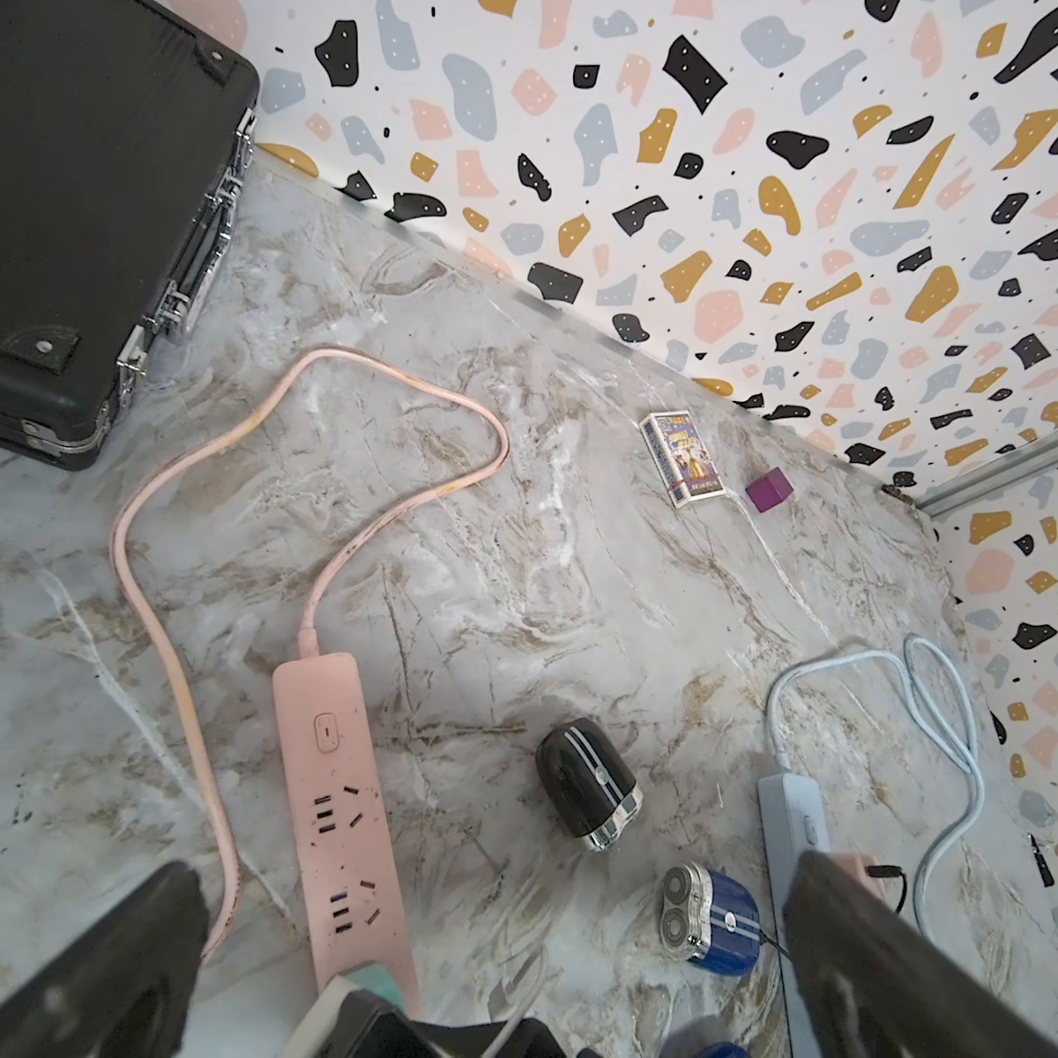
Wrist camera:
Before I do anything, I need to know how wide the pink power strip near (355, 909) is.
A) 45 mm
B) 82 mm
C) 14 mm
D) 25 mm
A
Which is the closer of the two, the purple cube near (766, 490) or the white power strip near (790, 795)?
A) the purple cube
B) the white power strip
B
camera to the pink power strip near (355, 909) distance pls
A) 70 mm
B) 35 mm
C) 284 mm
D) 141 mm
C
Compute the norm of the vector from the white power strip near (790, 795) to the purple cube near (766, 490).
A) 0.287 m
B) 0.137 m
A
